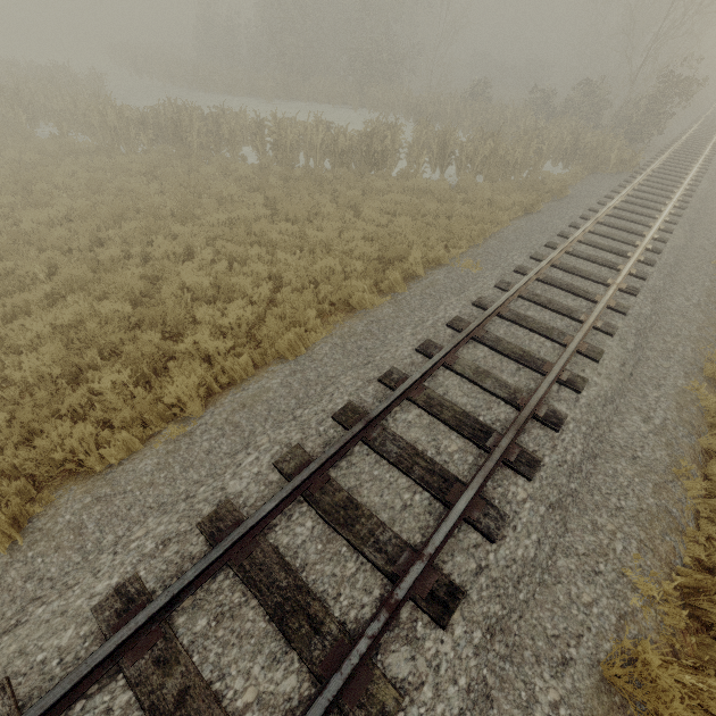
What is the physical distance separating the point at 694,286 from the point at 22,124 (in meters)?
25.8

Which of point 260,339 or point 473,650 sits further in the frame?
point 260,339

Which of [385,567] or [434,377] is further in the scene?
[434,377]

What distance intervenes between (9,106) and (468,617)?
25940mm

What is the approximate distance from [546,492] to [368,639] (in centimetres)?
275

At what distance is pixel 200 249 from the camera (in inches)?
377

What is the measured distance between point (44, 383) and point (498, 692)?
7.32 m

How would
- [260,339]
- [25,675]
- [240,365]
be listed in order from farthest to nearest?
[260,339], [240,365], [25,675]

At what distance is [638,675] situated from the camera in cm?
313

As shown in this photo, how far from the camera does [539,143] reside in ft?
59.5

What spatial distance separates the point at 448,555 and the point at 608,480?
2.62 m

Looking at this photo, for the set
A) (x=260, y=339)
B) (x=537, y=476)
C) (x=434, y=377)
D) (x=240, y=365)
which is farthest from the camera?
(x=260, y=339)

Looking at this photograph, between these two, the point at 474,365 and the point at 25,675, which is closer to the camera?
the point at 25,675

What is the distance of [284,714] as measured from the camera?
9.59 ft

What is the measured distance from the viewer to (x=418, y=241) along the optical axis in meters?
10.4

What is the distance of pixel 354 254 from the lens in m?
9.29

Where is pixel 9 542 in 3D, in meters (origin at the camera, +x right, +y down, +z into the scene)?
(-3.71, 1.96, 3.86)

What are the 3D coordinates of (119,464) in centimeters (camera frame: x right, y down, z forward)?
(-310, 138, 473)

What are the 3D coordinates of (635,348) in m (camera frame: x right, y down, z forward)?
(5.29, -0.19, 6.95)

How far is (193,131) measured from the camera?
15645mm

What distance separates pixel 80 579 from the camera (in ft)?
11.7
